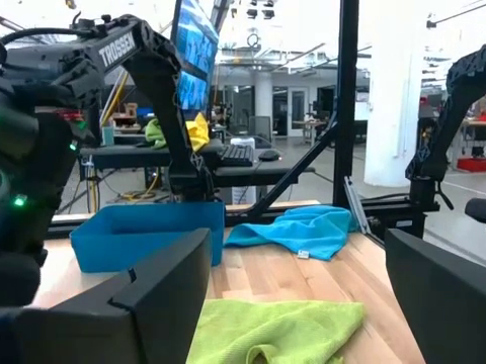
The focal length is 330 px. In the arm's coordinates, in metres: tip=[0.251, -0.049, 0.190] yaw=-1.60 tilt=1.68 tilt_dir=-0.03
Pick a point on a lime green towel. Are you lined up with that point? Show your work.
Lime green towel: at (294, 332)
Spot straight below the gripper: below the image
Gap right in the image ~ 0.021 m
Gap up in the image ~ 0.239 m
Image right, in the arm's axes = (cos(yaw), sin(yaw)) = (cos(-1.60), sin(-1.60)) = (-0.029, -1.000)
Image up, in the arm's axes = (-sin(yaw), cos(yaw)) = (1.000, -0.029)
Move = gap right * image right + gap up * image up = 0.021 * (-0.029, -1.000) + 0.239 * (1.000, -0.029) = (0.238, -0.028) m
Target = tip + move = (0.251, -0.049) + (0.238, -0.028) = (0.489, -0.077) m
Distance to move = sqrt(0.238**2 + (-0.028)**2) = 0.240 m
Lined up (within 0.02 m)? 0.240 >= 0.02, so no
